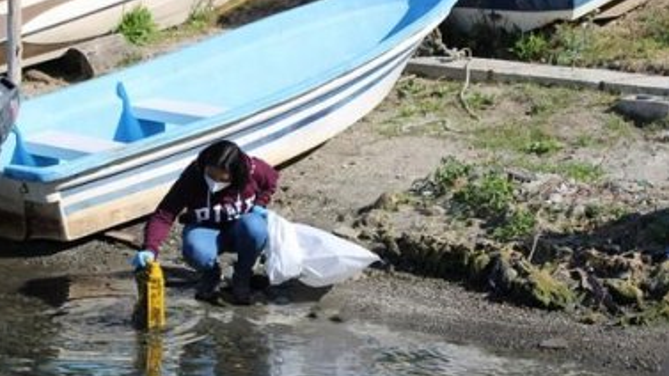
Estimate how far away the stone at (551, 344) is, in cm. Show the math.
Endpoints: (537, 344), (568, 344)
Real span ≈ 16.8 cm
Span in the image = 568 − 537 = 31 px
Focal length ≈ 1730 px
Depth = focal length × real span ÷ span in the image = 1730 × 16.8 ÷ 31 = 937.5 cm
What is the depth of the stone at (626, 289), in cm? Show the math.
Endpoints: (604, 281), (644, 296)
Real span ≈ 24.2 cm
Span in the image = √((644 − 604)² + (296 − 281)²) = 43 px
Depth = focal length × real span ÷ span in the image = 1730 × 24.2 ÷ 43 = 973.6 cm
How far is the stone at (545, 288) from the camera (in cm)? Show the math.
Endpoints: (519, 263), (573, 306)
Real span ≈ 39.9 cm
Span in the image = √((573 − 519)² + (306 − 263)²) = 69 px
Depth = focal length × real span ÷ span in the image = 1730 × 39.9 ÷ 69 = 1000.4 cm
